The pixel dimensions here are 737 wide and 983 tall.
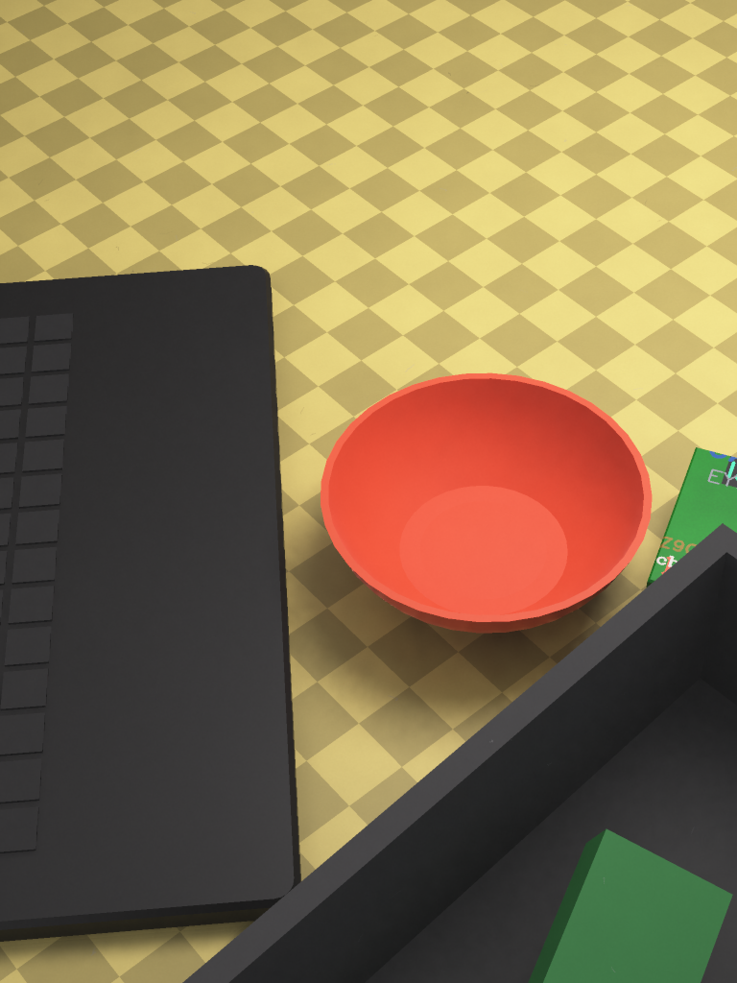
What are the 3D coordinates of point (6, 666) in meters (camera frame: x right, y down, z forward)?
(-0.131, 0.063, 0.588)

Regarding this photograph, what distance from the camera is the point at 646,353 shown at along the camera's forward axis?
0.70 m

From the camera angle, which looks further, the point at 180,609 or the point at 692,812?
the point at 180,609

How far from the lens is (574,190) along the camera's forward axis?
77.7cm

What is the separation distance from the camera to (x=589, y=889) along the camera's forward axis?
1.557ft

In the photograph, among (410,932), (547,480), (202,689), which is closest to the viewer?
(410,932)

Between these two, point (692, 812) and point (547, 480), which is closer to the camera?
point (692, 812)

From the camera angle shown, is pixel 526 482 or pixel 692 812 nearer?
pixel 692 812

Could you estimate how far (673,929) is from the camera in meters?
0.47

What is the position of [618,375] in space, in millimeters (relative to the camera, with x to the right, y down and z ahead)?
(107, -49, 693)

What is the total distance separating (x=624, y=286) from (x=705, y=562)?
232 mm

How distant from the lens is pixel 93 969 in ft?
1.72

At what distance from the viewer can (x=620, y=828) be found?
54.7 cm

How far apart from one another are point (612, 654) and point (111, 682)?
0.18 m

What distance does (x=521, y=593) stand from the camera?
61.3 cm

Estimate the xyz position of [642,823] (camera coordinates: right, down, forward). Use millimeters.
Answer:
(92, 112, 548)

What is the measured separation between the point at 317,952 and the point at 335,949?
0.01 m

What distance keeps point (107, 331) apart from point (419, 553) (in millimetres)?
180

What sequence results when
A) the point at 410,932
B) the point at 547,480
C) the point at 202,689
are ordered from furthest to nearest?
the point at 547,480, the point at 202,689, the point at 410,932

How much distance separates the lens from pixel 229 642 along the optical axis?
0.59 metres

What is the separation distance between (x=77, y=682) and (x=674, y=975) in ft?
0.77

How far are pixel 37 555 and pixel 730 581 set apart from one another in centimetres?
26.0

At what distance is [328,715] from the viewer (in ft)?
1.92
